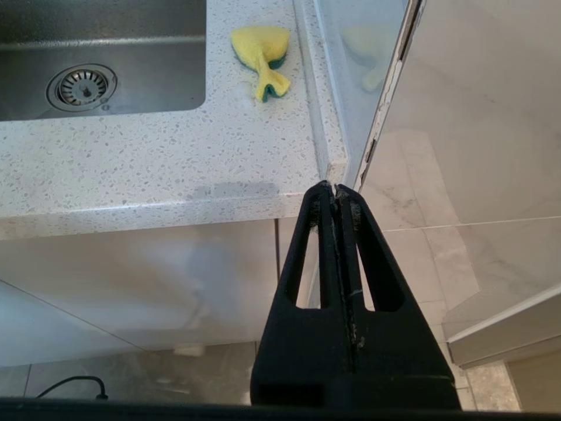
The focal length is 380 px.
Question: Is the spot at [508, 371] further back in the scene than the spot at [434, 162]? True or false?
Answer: True

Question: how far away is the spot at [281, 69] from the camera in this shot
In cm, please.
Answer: 35.9

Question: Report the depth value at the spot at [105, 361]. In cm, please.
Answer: 102.0

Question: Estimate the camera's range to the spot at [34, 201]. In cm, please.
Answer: 29.9

